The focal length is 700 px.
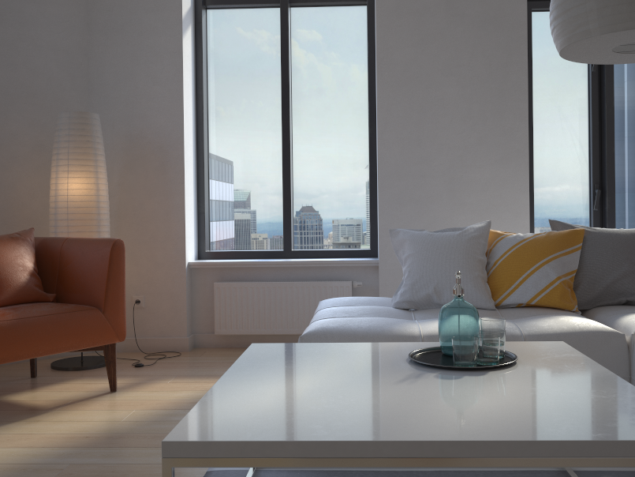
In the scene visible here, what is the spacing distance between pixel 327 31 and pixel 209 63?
90 cm

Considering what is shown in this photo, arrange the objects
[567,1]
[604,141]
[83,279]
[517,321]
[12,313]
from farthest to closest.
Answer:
1. [604,141]
2. [83,279]
3. [12,313]
4. [517,321]
5. [567,1]

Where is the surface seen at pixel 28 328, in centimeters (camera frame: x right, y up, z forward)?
(-132, -41, 325)

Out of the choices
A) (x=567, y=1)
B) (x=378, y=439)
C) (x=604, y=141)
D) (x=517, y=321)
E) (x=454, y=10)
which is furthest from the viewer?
(x=604, y=141)

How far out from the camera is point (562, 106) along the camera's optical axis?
5.00 m

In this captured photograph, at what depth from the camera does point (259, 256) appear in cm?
506

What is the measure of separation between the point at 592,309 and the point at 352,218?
211 cm

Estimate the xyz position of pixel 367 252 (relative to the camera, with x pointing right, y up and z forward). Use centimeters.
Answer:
(36, -10, 501)

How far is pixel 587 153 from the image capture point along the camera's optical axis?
5.00 meters

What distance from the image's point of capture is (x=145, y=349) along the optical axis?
4778 mm

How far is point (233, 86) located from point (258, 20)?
0.52 meters

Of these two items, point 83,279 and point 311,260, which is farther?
point 311,260

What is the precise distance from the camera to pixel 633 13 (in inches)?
83.9

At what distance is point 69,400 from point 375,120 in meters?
2.74

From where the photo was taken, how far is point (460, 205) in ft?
15.1

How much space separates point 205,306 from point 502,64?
2595 millimetres

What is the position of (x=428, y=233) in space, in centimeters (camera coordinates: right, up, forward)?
(58, 3, 362)

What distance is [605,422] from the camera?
1.47 meters

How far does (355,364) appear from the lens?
2.10 m

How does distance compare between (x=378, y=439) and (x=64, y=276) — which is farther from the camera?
(x=64, y=276)

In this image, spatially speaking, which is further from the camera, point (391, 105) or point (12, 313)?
point (391, 105)

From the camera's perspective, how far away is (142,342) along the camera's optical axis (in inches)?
188

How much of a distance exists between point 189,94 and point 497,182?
220 cm
